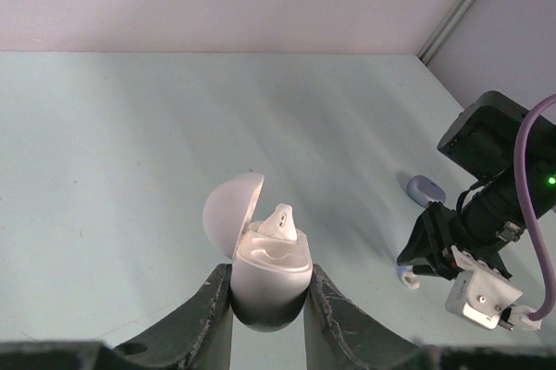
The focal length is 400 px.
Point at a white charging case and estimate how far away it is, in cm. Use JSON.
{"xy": [269, 253], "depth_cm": 11.8}
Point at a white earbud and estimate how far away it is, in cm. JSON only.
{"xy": [278, 227], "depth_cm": 12.8}
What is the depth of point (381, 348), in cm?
7.4
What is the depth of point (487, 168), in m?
0.376
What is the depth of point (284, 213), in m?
0.132
